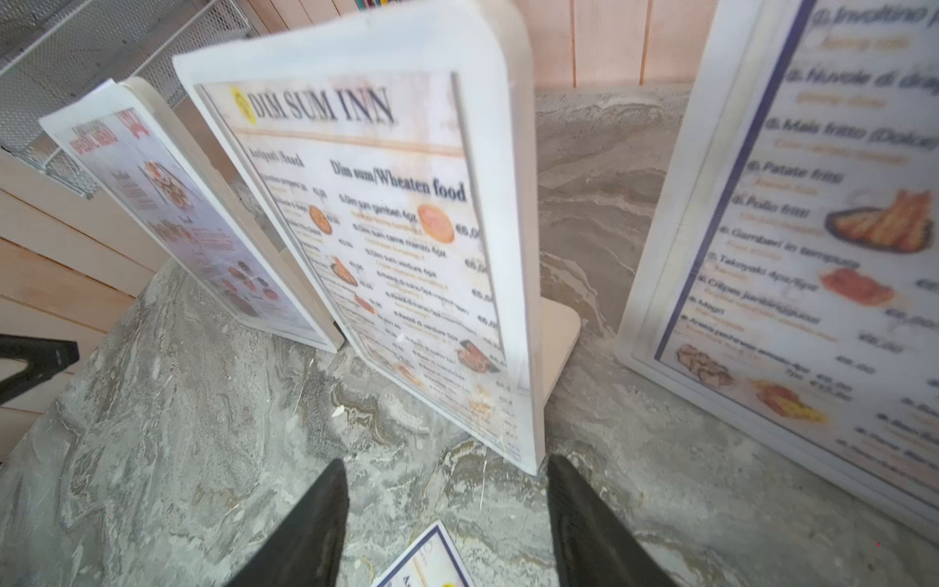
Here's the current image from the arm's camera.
shift to point the gripper at the DIM SUM INN menu near <793, 328>:
Right 13.8 centimetres and up 1.6 centimetres.
